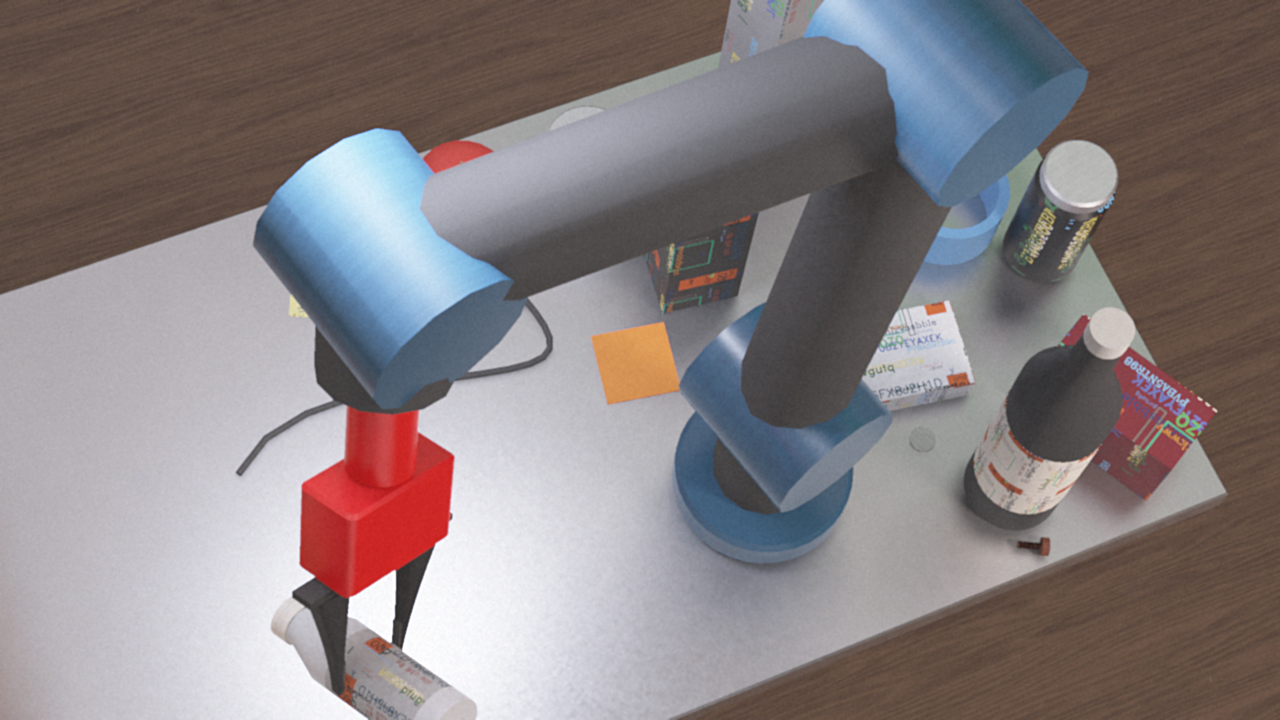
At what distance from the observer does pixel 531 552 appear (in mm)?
1673

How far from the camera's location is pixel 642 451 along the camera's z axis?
171.2 cm

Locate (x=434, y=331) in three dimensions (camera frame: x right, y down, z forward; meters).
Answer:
(-0.109, -0.015, 1.161)

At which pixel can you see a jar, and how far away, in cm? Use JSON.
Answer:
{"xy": [1060, 211], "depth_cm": 168.2}

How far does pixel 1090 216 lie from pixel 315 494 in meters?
0.701

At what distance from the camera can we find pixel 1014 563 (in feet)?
5.562

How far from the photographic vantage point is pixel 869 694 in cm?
227.5

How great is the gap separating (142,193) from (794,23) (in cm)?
104.7

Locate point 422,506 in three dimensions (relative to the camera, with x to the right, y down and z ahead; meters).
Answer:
(-0.129, 0.087, 1.304)

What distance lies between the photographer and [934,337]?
1.737m

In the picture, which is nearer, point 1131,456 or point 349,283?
point 349,283

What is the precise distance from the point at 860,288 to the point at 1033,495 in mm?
372

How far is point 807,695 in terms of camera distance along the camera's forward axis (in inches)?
89.37

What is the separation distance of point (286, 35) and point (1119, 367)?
1214 millimetres

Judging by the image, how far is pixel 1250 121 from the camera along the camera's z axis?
2.579 metres

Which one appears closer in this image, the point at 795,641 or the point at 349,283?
the point at 349,283

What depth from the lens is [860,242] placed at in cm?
128.3

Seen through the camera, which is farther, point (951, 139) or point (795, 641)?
point (795, 641)
